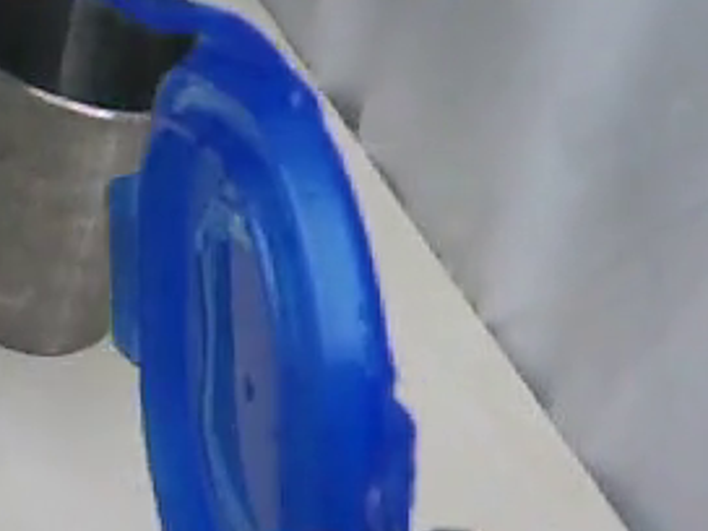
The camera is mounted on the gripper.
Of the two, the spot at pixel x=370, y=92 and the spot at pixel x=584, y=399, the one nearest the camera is the spot at pixel x=584, y=399.
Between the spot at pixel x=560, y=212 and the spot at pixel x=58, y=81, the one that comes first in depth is the spot at pixel x=58, y=81.
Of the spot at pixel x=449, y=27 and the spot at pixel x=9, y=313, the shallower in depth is the spot at pixel x=9, y=313.
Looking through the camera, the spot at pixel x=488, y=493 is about 53.7 centimetres away.
